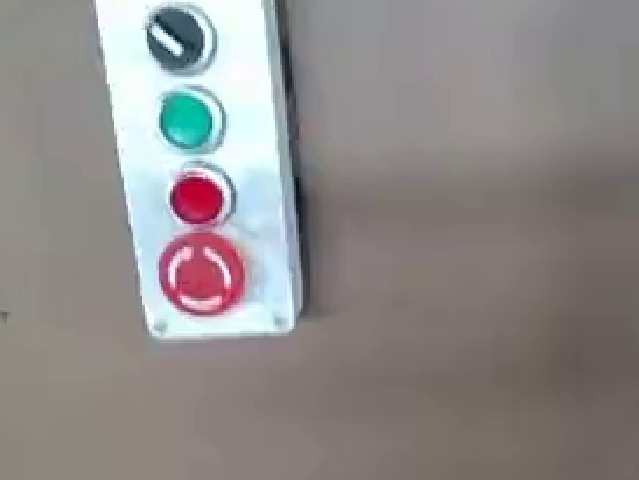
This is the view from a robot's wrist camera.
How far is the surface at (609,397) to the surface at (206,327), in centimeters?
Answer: 22.8
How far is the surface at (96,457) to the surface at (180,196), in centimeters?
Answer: 20.5
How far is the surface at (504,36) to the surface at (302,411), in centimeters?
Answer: 23.0
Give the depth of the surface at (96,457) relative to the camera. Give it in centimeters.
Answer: 53.6
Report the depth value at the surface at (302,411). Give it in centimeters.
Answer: 51.4
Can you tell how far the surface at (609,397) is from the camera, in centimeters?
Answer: 49.0
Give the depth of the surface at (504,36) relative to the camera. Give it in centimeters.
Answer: 45.3
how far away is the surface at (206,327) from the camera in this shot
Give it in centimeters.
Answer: 43.3
